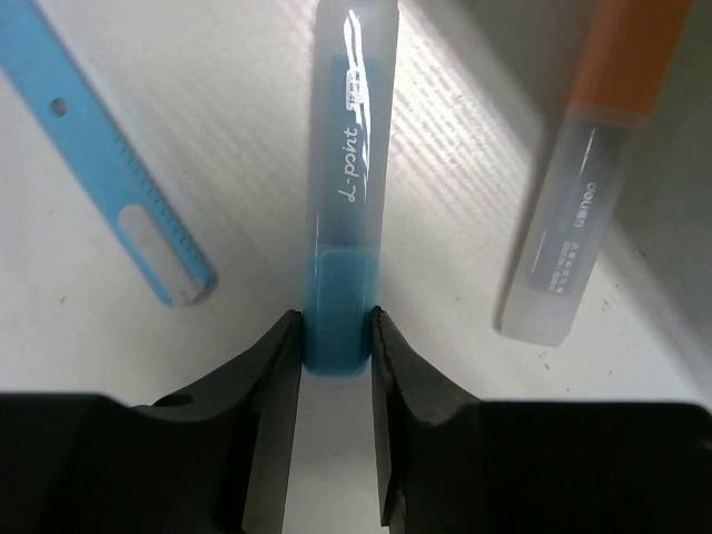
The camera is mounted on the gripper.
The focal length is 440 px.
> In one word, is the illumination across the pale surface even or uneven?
Uneven
> I want to know how far the orange-capped marker at pixel (x=591, y=167) is from the surface at (x=159, y=132). Reply in plain English.
13.4 centimetres or so.
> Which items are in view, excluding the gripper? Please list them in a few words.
Translucent blue marker-like tube, orange-capped tube, flat light-blue strip
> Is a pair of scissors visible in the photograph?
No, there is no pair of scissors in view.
> How far is the flat light-blue stick at pixel (x=106, y=167) away from the blue marker at pixel (x=346, y=167)? Reply in plain English.
7.2 centimetres
> Roughly how far is the surface at (x=333, y=78) from the surface at (x=328, y=322) in the actual scene? Reply in plain English.
It's about 7.4 centimetres.
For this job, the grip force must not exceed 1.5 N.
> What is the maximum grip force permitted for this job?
The maximum permitted grip force is 1.5 N.
> Quick one: depth of the surface at (x=55, y=102)? Reply in plain English.
Around 12.5 centimetres.
